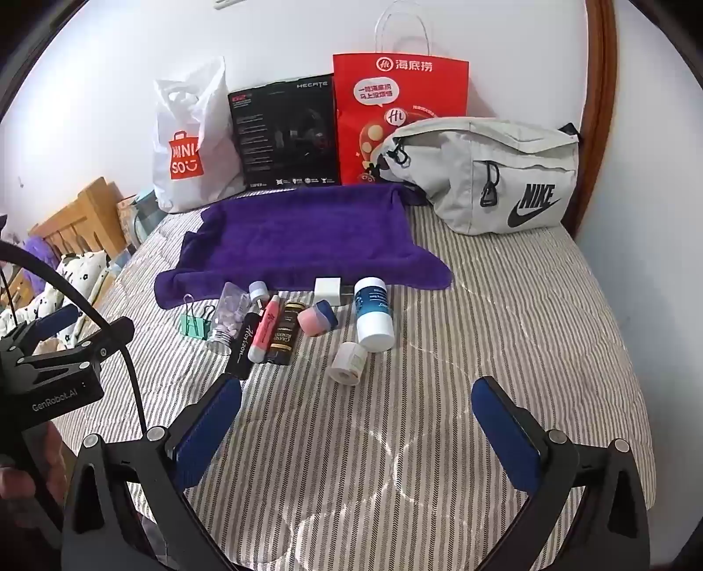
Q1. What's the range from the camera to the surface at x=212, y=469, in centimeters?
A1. Roughly 18.8 cm from the viewpoint.

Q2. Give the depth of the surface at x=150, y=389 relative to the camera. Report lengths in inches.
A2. The depth is 9.4 in.

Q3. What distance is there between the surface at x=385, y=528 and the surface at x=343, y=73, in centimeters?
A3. Best guess: 57.9 cm.

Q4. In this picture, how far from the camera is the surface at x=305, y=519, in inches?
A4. 6.4 in from the camera.

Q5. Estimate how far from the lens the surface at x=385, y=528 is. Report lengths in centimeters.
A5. I'd say 15.7 cm.

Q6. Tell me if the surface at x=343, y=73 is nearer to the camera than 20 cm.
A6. no

